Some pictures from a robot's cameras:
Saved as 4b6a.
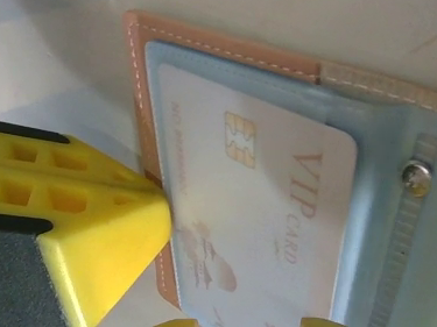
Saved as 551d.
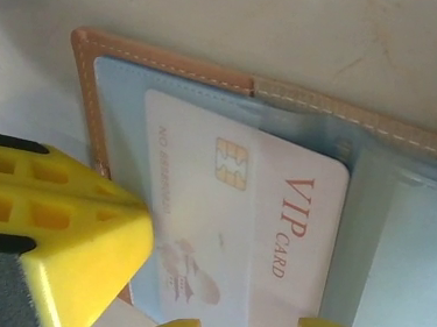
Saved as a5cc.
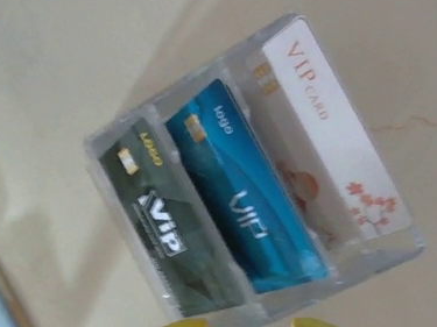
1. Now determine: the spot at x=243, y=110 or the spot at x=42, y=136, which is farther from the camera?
The spot at x=42, y=136.
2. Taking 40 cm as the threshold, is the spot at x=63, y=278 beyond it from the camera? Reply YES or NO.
NO.
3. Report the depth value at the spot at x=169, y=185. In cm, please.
19.3 cm.
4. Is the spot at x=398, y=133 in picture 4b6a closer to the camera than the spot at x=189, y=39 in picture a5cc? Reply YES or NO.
YES.
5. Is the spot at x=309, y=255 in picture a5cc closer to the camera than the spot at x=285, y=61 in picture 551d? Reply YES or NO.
NO.
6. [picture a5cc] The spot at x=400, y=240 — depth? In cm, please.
16.6 cm.
